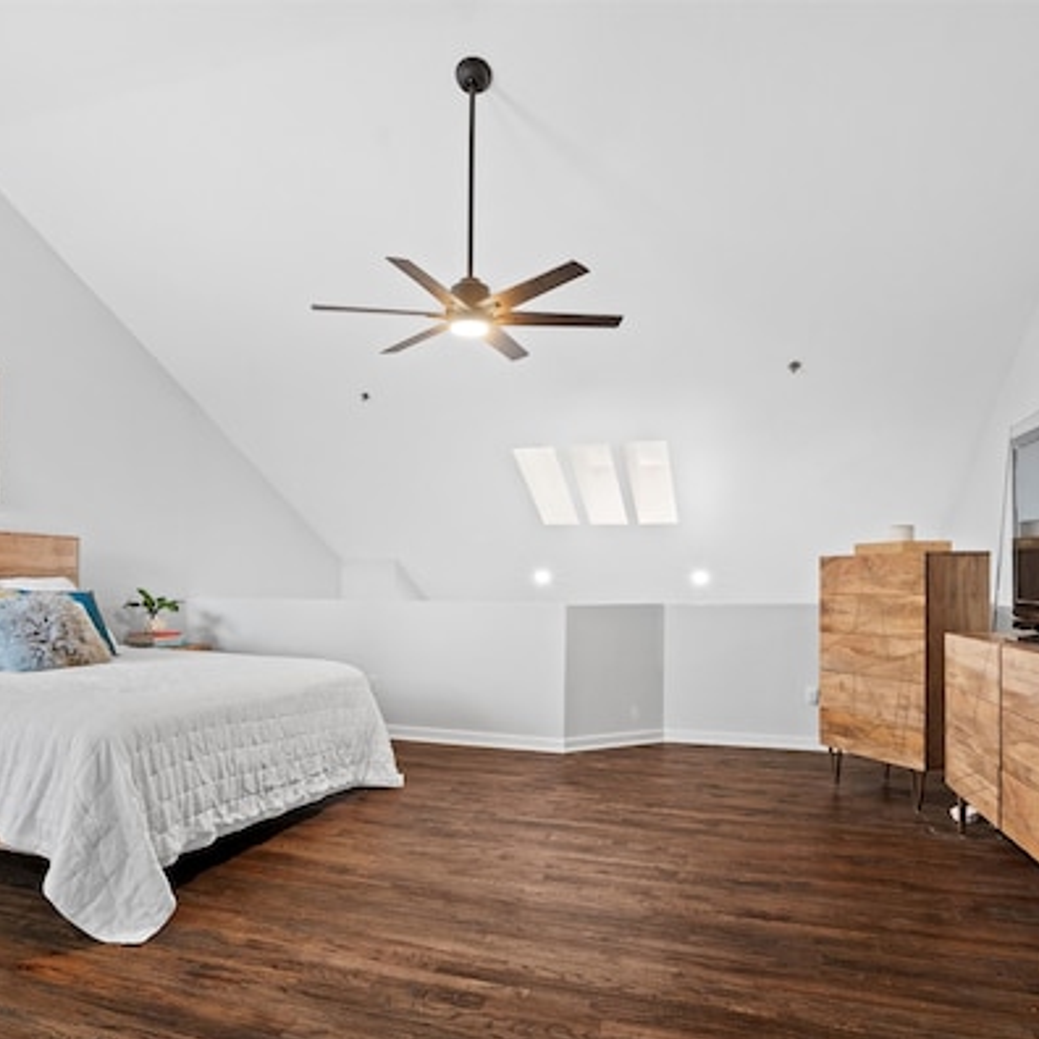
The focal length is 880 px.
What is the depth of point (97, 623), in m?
4.338
